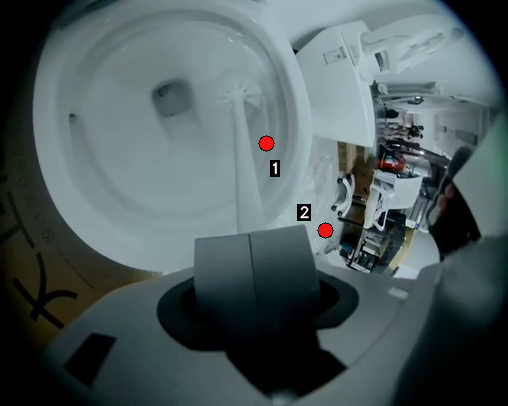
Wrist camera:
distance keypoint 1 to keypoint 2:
147.2 cm
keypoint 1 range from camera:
20.7 cm
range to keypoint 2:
132.5 cm
